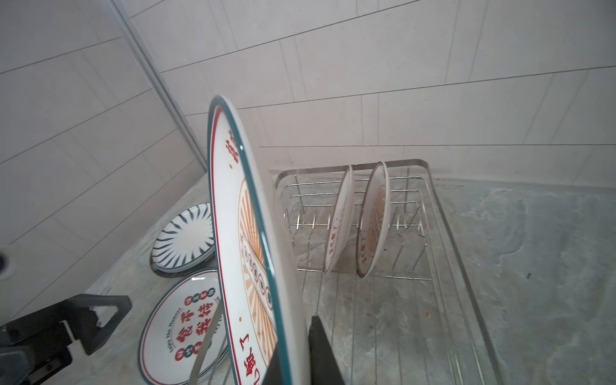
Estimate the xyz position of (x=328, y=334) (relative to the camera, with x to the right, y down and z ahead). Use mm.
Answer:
(52, 192, 348)

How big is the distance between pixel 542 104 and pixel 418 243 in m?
0.308

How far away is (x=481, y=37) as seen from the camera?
357 mm

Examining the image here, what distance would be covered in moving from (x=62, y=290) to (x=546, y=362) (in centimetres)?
98.3

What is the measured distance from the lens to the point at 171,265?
1.679 ft

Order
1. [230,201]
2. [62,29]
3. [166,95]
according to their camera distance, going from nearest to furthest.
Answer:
[230,201], [62,29], [166,95]

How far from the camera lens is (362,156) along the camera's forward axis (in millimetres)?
594

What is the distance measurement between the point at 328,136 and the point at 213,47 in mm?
372

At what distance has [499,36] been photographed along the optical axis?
35.0 centimetres

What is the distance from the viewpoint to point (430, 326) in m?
0.320

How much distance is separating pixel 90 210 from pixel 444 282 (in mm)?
871

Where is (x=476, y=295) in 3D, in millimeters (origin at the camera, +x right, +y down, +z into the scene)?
(279, 126, 332)

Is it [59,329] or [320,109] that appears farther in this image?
[320,109]

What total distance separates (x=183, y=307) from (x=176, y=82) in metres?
0.643

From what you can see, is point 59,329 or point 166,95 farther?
point 166,95

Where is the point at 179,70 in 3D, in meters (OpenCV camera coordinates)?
(-0.359, -0.392, 0.660)

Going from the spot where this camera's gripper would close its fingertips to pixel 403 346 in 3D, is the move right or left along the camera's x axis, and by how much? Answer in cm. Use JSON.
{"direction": "right", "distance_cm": 15.6}

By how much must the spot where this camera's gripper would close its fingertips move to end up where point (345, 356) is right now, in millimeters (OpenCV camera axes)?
(75, 158, 227)

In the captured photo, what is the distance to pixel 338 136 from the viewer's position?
23.11 inches

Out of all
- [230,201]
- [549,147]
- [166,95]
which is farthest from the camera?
[166,95]

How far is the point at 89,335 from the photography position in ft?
0.812

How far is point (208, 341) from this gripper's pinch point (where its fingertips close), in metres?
0.252

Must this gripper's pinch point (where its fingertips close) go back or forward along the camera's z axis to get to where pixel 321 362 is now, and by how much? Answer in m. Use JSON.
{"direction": "back", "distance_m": 0.028}

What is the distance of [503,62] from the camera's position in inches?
14.44

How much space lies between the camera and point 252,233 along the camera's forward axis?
147mm

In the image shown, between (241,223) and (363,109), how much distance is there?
46.0 centimetres

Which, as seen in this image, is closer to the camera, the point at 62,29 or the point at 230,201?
the point at 230,201
